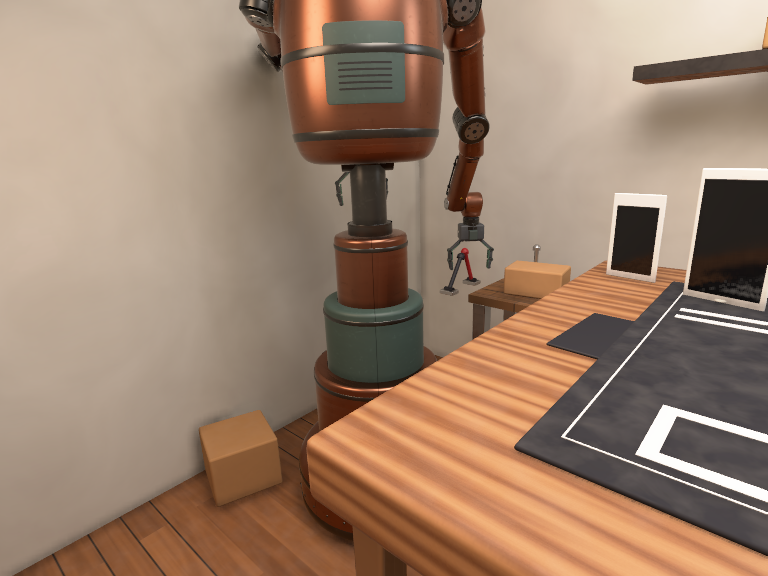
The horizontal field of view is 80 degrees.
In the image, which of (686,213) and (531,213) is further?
(531,213)

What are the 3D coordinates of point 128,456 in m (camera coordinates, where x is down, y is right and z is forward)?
(0.530, -0.804, 1.447)

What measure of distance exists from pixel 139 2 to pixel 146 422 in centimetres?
123.6

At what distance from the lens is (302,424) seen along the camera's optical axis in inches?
75.50

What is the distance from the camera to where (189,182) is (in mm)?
1448

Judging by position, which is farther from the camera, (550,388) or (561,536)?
(550,388)

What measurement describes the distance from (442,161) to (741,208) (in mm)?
1386

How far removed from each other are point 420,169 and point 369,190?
3.745ft

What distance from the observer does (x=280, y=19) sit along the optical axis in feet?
3.55

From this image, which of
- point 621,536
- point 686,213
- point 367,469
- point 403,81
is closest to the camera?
point 621,536

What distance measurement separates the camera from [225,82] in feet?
4.86

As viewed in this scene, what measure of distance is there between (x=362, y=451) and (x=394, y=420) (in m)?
0.08

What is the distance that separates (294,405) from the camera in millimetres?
1933

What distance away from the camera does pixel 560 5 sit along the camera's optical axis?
1.70 metres

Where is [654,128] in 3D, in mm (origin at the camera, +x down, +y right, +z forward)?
(-553, 938, 1594)

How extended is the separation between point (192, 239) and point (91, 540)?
0.95 meters

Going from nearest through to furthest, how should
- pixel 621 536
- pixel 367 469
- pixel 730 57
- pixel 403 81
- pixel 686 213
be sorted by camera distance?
pixel 621 536 → pixel 367 469 → pixel 403 81 → pixel 730 57 → pixel 686 213

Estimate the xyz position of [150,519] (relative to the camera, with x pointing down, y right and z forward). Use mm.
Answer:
(726, -733, 1442)

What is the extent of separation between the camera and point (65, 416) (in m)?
1.30

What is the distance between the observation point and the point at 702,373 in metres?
0.72

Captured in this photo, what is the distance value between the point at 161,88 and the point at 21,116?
0.36m

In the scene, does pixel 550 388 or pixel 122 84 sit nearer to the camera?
pixel 550 388

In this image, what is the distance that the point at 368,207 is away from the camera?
1233mm
